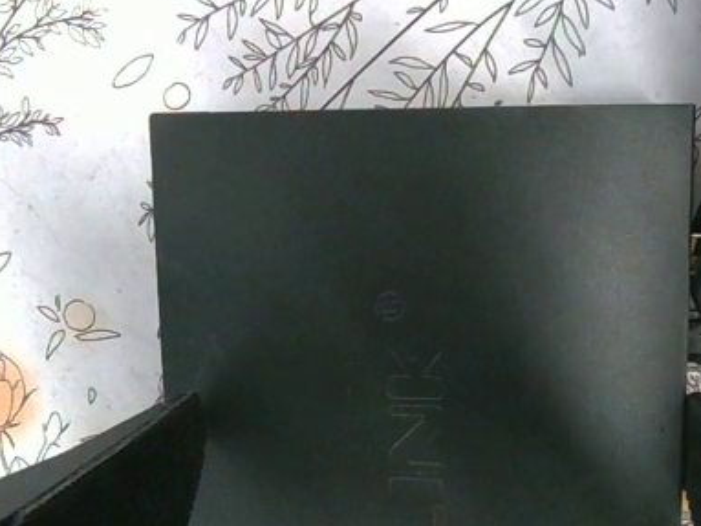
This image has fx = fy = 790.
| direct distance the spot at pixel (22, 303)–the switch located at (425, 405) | 10.5 centimeters |
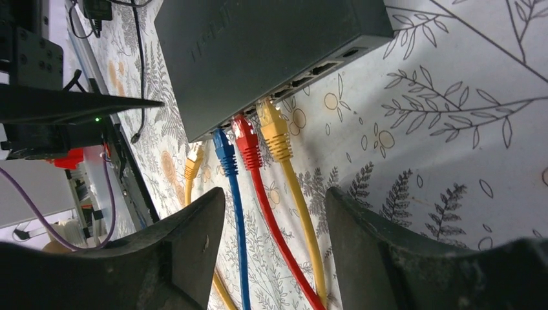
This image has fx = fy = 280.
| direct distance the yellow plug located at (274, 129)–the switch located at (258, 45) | 4.3 centimeters |
